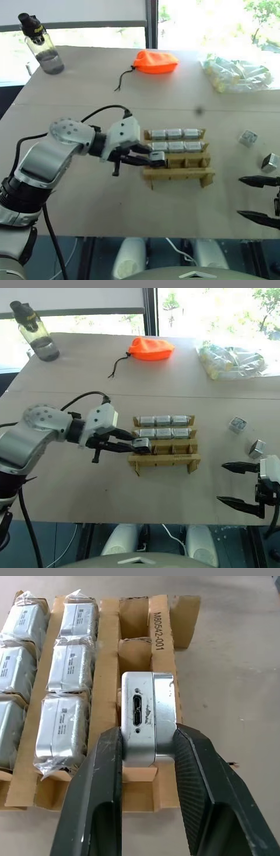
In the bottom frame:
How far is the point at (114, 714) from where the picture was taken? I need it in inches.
5.8in

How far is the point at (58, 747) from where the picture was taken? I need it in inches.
4.9in

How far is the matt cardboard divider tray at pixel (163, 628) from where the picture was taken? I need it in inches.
6.9in

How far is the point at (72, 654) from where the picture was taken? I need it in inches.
6.1in

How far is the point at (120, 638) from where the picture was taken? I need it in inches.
7.2in

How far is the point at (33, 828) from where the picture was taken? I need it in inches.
5.2in

